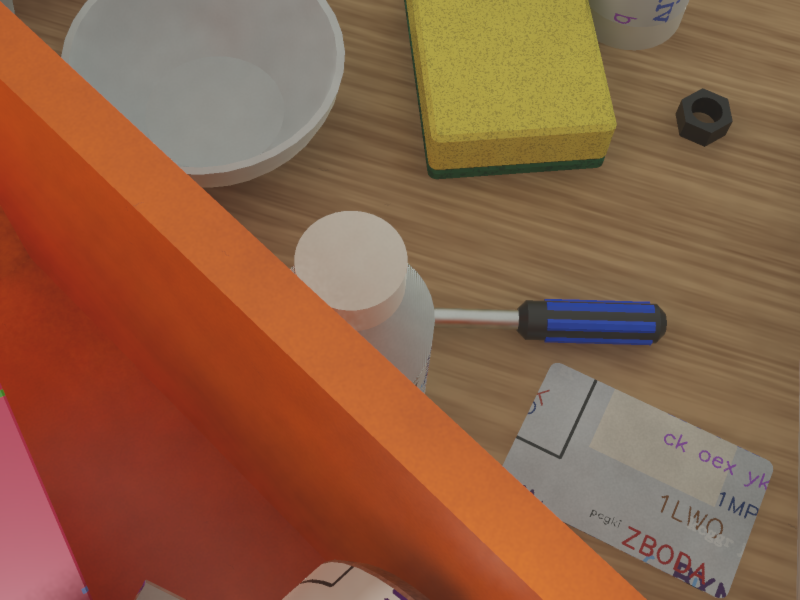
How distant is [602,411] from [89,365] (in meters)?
0.186

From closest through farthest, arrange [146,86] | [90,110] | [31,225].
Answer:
1. [90,110]
2. [31,225]
3. [146,86]

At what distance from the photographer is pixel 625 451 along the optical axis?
38.8cm

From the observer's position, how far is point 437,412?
213 millimetres

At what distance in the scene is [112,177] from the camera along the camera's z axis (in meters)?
0.234

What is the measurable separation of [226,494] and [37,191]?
0.414ft

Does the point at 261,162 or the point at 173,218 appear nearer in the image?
the point at 173,218

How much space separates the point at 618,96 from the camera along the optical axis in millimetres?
458

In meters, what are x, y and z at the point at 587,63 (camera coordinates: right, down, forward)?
(0.074, -0.093, 0.429)

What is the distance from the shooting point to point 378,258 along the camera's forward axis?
290 mm

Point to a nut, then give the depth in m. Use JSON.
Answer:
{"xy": [708, 107], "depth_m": 0.451}

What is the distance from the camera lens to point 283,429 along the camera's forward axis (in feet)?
0.888

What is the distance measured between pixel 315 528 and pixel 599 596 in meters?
0.153

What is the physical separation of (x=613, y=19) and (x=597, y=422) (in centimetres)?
17.3

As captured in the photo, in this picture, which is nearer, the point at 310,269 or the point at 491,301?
the point at 310,269

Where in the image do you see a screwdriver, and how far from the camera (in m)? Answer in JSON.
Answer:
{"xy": [567, 321], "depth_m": 0.395}

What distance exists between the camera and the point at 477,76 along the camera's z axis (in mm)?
425

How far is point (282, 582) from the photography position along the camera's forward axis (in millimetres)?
362

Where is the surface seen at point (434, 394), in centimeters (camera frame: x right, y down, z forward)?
(1.3, 3.4, 39.6)
